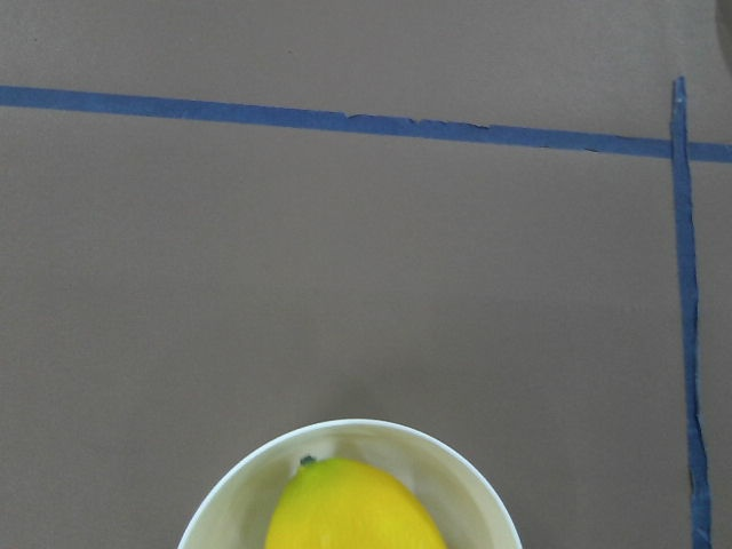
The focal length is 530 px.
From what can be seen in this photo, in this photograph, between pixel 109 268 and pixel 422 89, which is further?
pixel 422 89

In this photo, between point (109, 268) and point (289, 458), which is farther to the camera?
point (109, 268)

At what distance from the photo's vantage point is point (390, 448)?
209mm

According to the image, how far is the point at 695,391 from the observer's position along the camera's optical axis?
243mm

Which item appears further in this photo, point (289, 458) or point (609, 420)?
point (609, 420)

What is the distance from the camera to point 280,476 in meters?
0.205

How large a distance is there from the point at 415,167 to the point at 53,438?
0.197 metres

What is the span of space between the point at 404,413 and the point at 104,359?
5.16 inches

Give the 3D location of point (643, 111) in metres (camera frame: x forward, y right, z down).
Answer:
(0.265, 0.139, -0.083)

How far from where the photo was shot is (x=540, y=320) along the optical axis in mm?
244

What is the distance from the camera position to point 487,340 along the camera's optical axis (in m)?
0.240

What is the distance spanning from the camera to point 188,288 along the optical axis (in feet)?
0.769

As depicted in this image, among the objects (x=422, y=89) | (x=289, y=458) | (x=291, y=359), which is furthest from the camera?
(x=422, y=89)

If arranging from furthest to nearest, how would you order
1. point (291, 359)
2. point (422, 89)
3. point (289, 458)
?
point (422, 89), point (291, 359), point (289, 458)

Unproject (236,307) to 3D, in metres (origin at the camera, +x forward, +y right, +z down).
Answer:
(0.235, -0.057, 0.013)

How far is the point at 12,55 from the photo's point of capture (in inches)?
9.64

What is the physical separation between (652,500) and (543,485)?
50mm

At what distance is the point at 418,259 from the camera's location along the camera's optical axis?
0.801 ft

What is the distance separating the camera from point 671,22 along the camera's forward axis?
0.275 meters

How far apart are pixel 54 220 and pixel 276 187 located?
9.8 cm

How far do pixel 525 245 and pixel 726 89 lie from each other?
5.46 inches

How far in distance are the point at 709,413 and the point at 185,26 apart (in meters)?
0.304

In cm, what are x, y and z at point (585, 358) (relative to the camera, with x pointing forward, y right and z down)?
(24.2, 10.0, 3.7)
